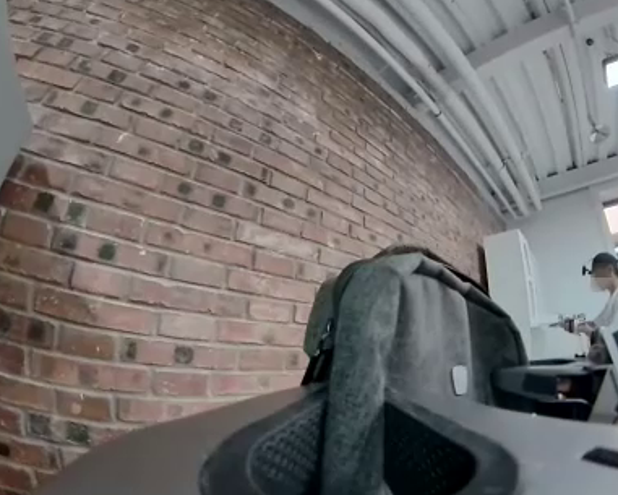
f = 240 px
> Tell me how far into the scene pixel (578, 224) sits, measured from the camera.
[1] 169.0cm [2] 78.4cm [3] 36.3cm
1
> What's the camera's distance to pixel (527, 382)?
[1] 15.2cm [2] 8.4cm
1
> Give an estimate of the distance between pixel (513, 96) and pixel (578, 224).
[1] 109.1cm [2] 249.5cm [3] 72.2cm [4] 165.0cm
4
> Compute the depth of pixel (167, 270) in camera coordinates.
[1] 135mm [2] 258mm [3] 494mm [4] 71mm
3
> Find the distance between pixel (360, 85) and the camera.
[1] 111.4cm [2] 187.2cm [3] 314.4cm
1
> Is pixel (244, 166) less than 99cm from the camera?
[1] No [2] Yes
2
